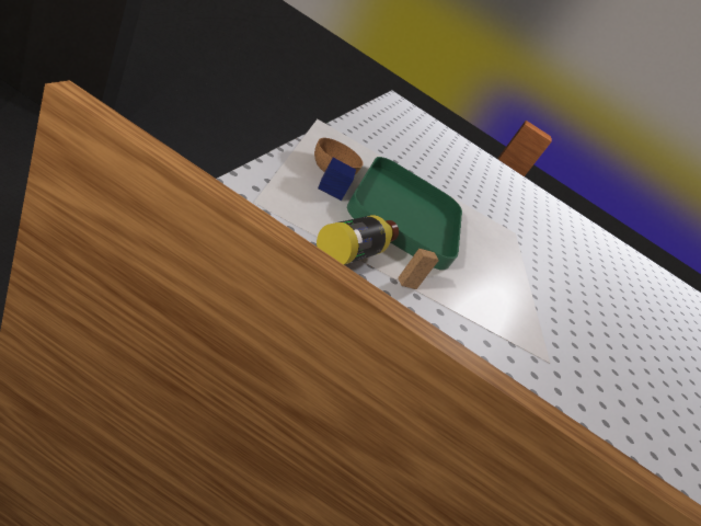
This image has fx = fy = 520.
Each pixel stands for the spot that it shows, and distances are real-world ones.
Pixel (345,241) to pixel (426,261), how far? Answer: 11.5 cm
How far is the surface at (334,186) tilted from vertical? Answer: 0 deg
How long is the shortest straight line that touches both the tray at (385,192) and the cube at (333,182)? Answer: 1.0 cm
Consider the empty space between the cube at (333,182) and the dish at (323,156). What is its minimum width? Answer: 1.2 cm
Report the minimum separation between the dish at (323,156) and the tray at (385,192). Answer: 1.1 cm
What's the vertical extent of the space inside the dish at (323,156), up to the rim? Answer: 2.7 cm
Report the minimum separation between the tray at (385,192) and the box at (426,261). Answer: 6.6 cm
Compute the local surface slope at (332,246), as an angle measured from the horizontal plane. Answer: 90 deg
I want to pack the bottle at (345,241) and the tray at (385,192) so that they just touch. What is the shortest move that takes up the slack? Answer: 1.5 cm
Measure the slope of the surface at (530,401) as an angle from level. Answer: 0 deg
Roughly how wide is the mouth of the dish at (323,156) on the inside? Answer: 7.8 cm
